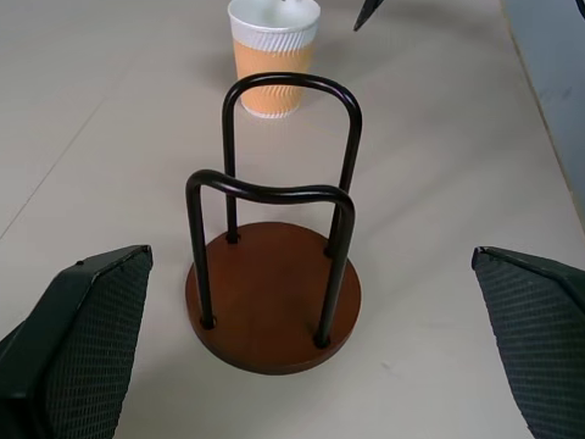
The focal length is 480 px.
Q: 0.2 meters: is the spot at pixel <395, 228> farther than that from the camera?
1. No
2. Yes
A: 2. Yes
Q: Report the point-to-point distance between the spot at pixel <531, 149> and the spot at pixel <112, 224>.
1. 0.161 meters
2. 0.658 meters
3. 0.326 meters
4. 1.331 meters
A: 3. 0.326 meters
Q: I need to know which is nearer the camera, the spot at pixel <112, 224> or the spot at pixel <98, 109>.
1. the spot at pixel <98, 109>
2. the spot at pixel <112, 224>
A: 2. the spot at pixel <112, 224>
Q: So is the spot at pixel <531, 149> further from the camera than 0.2 meters, would you say?
1. No
2. Yes
A: 2. Yes
Q: The spot at pixel <558, 351> from the spot at pixel <474, 56>, distance?
1. 0.481 meters
2. 0.321 meters
A: 1. 0.481 meters
Q: Determine the distance from the spot at pixel <98, 109> to the spot at pixel <145, 262>.
1. 1.295 meters
2. 0.363 meters
3. 0.686 meters
4. 0.193 meters
A: 2. 0.363 meters
